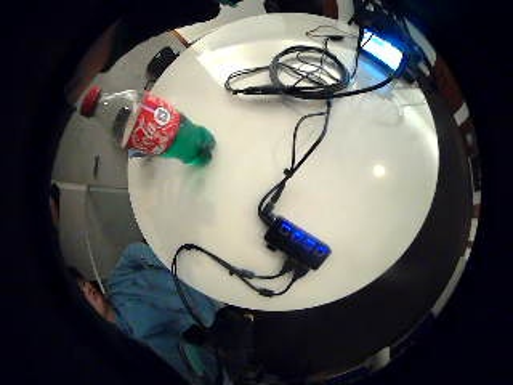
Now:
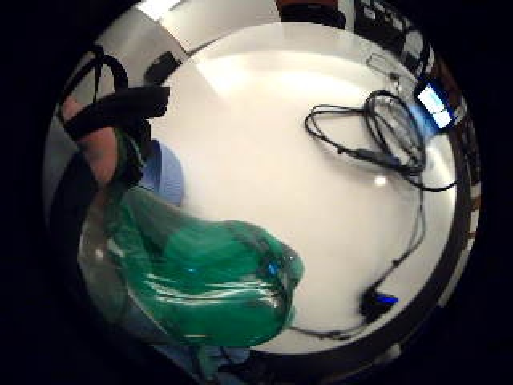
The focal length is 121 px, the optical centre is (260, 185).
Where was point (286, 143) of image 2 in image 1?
[212, 100]
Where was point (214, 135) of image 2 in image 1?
[181, 106]
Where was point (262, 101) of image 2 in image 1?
[209, 80]
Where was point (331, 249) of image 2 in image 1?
[226, 158]
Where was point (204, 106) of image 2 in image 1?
[180, 90]
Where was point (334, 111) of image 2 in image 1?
[247, 72]
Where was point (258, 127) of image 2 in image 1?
[202, 95]
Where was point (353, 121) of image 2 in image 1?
[261, 74]
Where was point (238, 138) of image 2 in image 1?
[191, 104]
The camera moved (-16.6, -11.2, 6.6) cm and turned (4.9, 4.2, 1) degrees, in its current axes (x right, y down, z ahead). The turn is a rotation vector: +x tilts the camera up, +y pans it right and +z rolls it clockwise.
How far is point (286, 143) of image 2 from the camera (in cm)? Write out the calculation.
Same point in image 1: (212, 100)
Lens distortion: too large to triangulate
Depth by eye ≈ 16.9 cm
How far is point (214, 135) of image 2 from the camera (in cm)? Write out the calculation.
Same point in image 1: (181, 106)
Lens distortion: too large to triangulate
Depth by eye ≈ 20.2 cm
